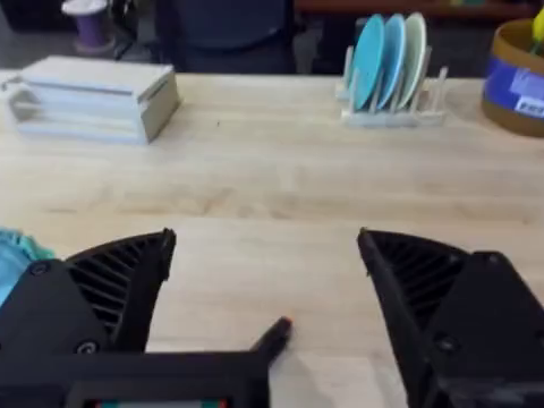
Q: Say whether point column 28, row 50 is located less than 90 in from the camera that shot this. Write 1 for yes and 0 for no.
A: 0
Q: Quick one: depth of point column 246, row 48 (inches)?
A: 53.6 in
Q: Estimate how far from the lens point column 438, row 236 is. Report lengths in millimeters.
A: 391 mm
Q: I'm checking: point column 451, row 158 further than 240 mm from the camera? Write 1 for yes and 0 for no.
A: 1
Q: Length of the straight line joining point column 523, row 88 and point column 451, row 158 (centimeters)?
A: 11.2 cm
